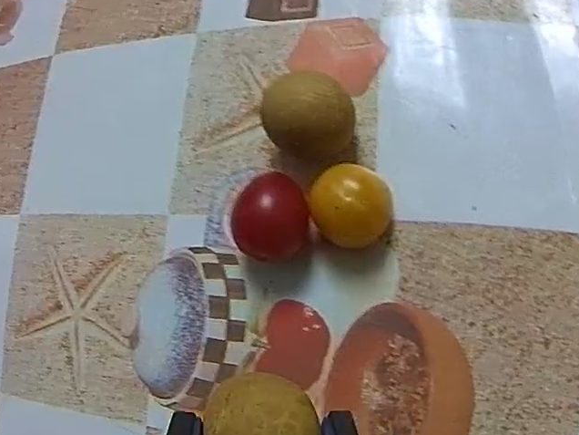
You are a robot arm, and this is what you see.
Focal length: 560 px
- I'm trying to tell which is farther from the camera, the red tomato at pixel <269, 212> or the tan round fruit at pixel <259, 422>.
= red tomato
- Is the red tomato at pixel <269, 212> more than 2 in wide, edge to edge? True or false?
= False.
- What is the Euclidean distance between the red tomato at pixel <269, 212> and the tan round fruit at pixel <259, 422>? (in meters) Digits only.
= 0.057
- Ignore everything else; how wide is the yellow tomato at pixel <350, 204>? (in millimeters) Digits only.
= 21
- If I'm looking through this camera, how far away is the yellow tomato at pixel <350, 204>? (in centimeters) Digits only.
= 13.9
